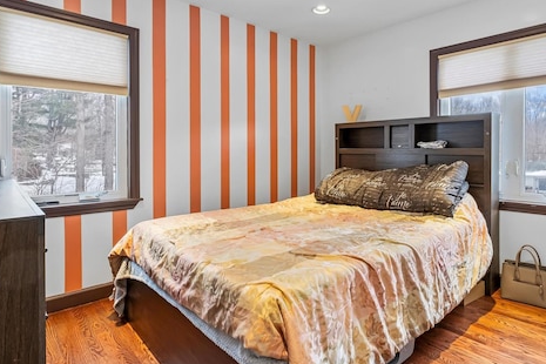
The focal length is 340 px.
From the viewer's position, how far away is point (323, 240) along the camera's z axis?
77.3 inches

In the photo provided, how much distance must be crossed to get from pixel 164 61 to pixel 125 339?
2.14 metres

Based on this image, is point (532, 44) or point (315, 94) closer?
point (532, 44)

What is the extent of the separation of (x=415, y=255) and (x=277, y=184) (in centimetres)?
222

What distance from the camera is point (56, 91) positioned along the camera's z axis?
8.72 feet

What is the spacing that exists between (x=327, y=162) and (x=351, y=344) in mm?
2966

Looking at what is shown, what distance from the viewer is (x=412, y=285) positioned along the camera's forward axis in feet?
5.82

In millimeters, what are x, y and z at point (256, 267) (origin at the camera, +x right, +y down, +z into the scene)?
(-66, 369, 1555)

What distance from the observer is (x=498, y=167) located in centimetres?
272

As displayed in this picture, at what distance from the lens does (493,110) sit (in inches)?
111

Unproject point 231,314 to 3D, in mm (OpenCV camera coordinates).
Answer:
(-150, 497, 1369)

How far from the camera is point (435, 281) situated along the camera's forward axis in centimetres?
192

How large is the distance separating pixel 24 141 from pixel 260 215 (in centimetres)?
175

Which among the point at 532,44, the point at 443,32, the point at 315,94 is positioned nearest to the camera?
the point at 532,44

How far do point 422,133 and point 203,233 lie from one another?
2230 mm

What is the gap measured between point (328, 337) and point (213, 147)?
92.1 inches

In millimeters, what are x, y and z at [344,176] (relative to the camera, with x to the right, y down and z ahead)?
(698, -56, 3274)

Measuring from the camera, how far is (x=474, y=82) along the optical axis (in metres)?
2.85

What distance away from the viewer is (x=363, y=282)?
154 centimetres

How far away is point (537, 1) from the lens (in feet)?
7.92

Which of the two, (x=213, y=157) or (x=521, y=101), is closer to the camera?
(x=521, y=101)

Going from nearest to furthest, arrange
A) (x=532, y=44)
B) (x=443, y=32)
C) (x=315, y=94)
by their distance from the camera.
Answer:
(x=532, y=44), (x=443, y=32), (x=315, y=94)

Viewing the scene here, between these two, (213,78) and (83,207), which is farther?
(213,78)
